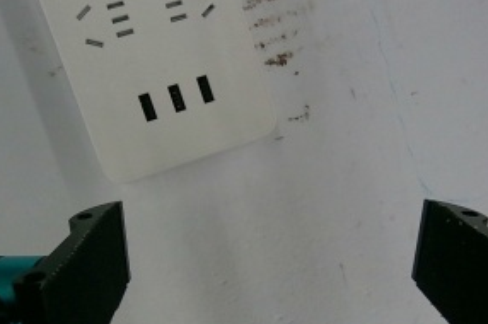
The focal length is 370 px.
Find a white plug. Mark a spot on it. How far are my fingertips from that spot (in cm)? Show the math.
Where the fingertips would meet: pixel (260, 227), depth ≈ 11.2 cm
White plug: pixel (162, 67), depth ≈ 16.7 cm
Forward = object depth − fingertip depth = 16.7 − 11.2 = 5.5 cm
Right of the fingertips ≈ -4.0 cm
Down from the fingertips ≈ -6.8 cm
Distance = √(forward² + right² + down²) = √(5.5² + (-4.0)² + (-6.8)²) = 9.6 cm
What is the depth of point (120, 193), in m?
0.20
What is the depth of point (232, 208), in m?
0.20
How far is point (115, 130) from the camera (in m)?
0.17
